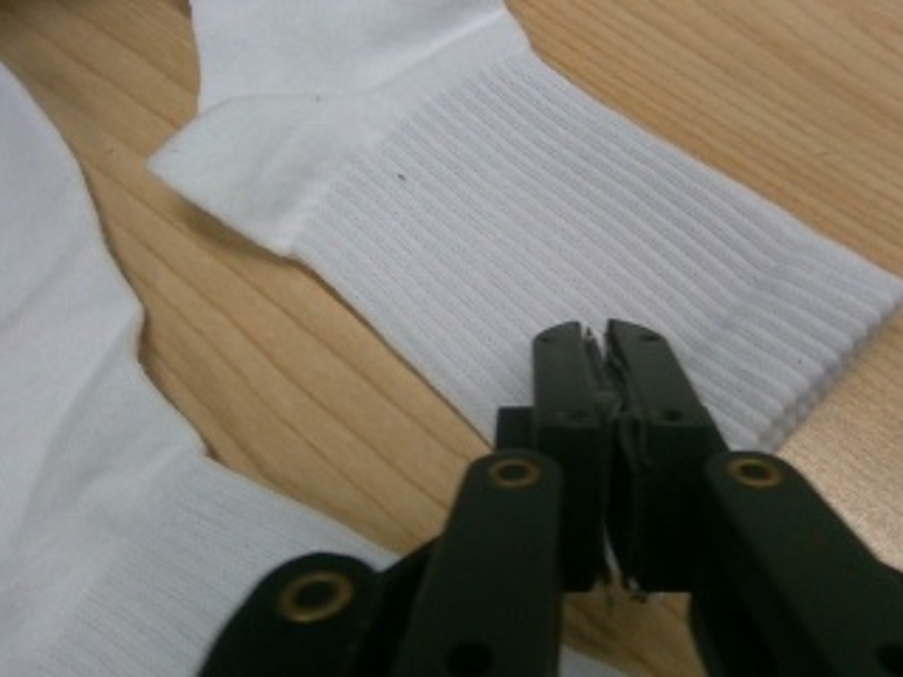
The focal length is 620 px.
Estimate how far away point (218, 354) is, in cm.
13.1
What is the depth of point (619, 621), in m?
0.10
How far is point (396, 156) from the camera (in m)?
0.14
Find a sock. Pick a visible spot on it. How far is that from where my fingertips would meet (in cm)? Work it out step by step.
Where the fingertips would meet: at (589, 373), depth ≈ 11.2 cm
Sock: at (393, 148), depth ≈ 14.2 cm
Ahead = object depth - fingertip depth = 14.2 - 11.2 = 3.0 cm
Right of the fingertips ≈ -4.3 cm
Down from the fingertips ≈ -5.1 cm
Distance = sqrt(ahead^2 + right^2 + down^2) = sqrt(3.0^2 + (-4.3)^2 + (-5.1)^2) = 7.3 cm
